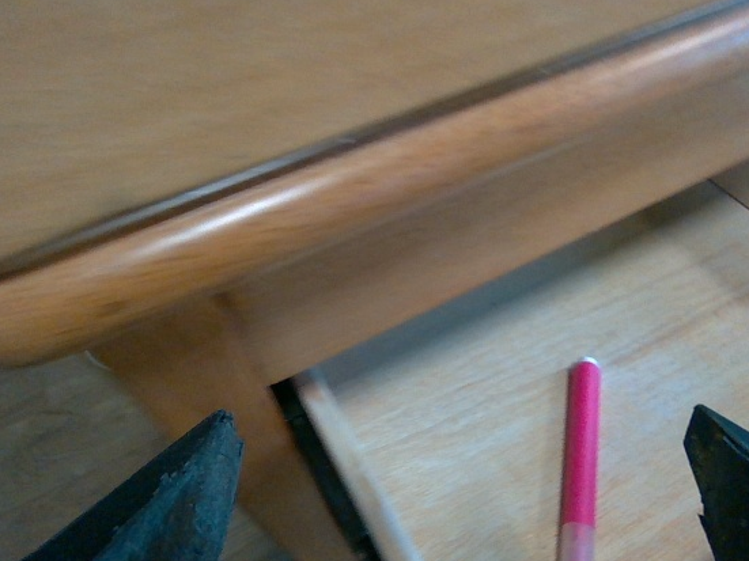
In the comparison of the pink marker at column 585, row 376 and the drawer at column 696, row 306, the gripper's nearest is the pink marker.
